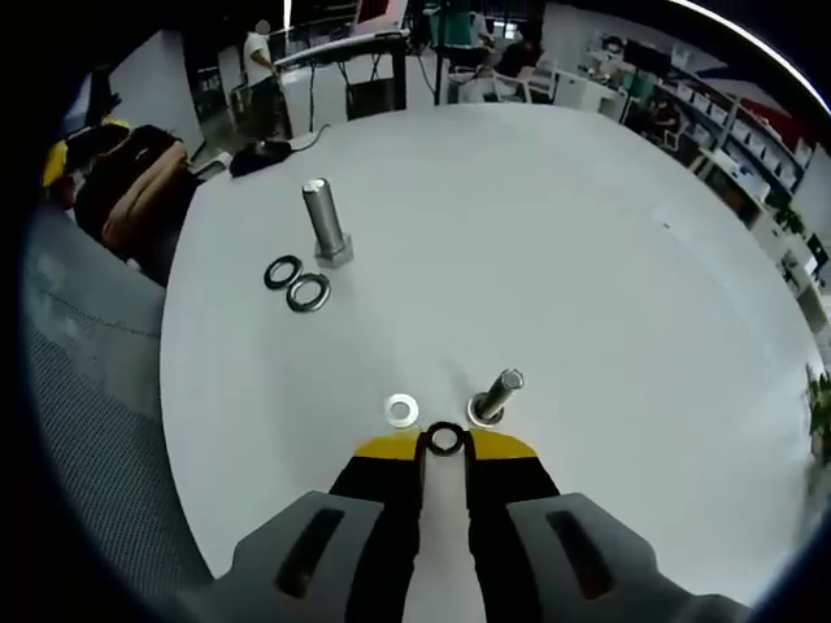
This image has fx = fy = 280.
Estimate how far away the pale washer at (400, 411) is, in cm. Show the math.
True size: about 1.9 cm
Endpoints: (384, 411), (418, 411)
Apparent size = 418 - 384 = 34 px
Distance from the camera = focal length * true size / apparent size = 280 * 1.9 / 34 = 15.6 cm
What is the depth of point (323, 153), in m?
0.332
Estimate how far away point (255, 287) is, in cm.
19.6
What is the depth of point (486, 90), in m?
1.563
